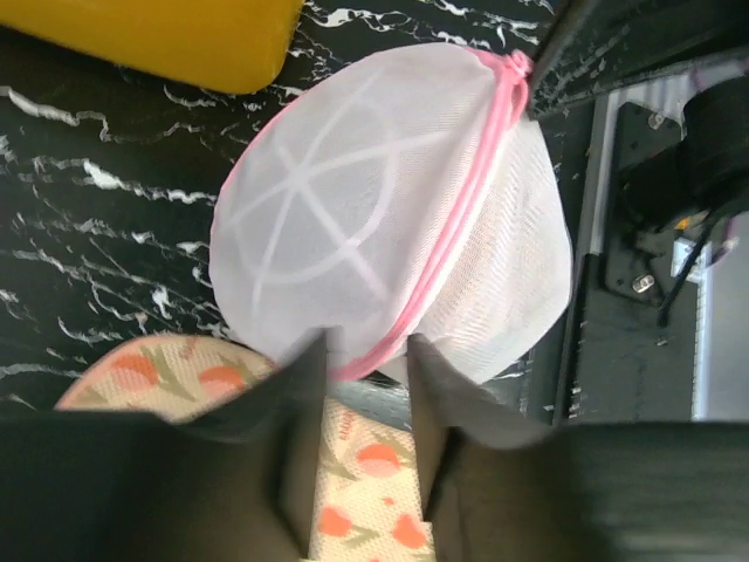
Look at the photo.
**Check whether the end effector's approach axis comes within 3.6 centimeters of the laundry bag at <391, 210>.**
yes

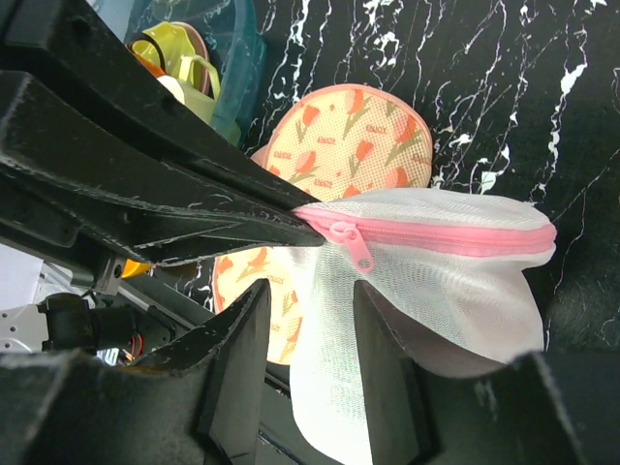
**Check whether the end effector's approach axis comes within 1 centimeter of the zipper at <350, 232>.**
no

